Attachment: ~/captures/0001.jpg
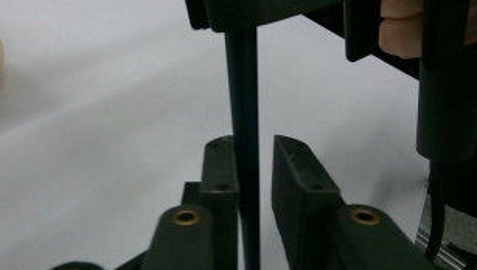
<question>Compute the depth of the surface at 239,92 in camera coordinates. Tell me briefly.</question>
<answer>I'd say 84 millimeters.</answer>
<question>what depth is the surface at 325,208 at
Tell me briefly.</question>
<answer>I'd estimate 76 millimeters.</answer>
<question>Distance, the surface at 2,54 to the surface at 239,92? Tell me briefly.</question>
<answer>That's roughly 204 millimeters.</answer>
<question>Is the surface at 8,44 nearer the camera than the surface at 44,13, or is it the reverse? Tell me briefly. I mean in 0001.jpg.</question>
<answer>Going with the surface at 8,44.</answer>
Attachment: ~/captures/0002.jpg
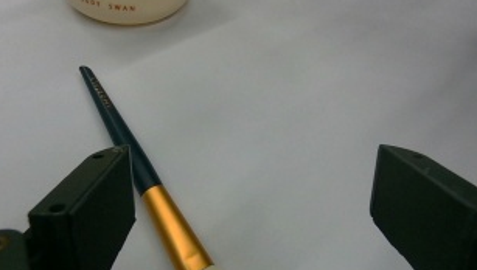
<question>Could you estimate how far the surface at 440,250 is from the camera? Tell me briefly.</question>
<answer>Maybe 75 millimeters.</answer>
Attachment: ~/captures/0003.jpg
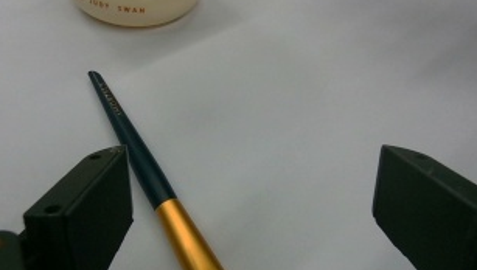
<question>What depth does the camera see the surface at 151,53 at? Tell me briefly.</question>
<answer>Maybe 230 millimeters.</answer>
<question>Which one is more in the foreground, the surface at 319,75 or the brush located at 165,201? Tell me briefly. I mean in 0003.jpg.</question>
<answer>That's the brush located at 165,201.</answer>
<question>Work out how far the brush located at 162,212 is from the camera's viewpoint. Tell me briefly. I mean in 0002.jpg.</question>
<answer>Looks like 154 millimeters.</answer>
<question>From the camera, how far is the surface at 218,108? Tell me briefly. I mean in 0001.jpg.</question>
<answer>About 281 millimeters.</answer>
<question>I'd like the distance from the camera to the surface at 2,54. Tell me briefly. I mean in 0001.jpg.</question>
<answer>About 212 millimeters.</answer>
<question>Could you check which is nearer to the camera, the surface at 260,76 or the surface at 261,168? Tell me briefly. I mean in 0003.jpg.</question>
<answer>The surface at 261,168 is the nearer one.</answer>
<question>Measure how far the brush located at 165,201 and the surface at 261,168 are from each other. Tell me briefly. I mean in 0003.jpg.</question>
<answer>Just about 57 millimeters.</answer>
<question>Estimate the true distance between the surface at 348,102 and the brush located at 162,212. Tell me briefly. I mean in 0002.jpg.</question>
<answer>Estimated: 148 millimeters.</answer>
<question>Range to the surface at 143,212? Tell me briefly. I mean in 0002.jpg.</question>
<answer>Roughly 161 millimeters from the viewpoint.</answer>
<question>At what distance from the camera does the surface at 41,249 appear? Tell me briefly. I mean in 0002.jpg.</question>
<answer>64 millimeters, roughly.</answer>
